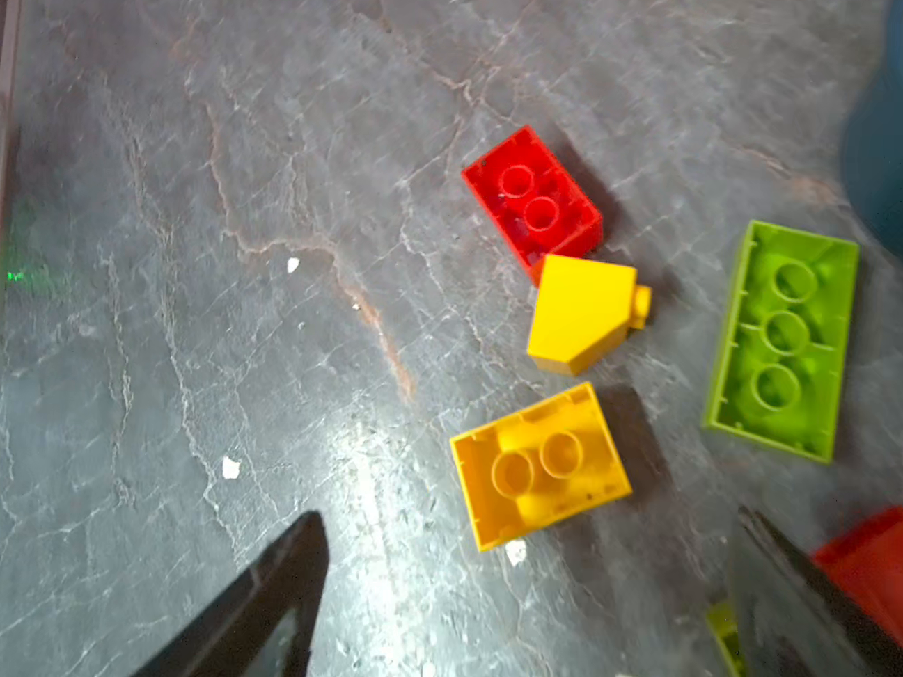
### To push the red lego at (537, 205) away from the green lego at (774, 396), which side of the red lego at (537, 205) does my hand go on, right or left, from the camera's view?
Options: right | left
right

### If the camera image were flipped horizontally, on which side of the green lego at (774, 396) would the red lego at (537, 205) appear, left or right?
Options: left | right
right

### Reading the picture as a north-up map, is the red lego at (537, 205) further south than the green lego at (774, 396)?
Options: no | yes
no

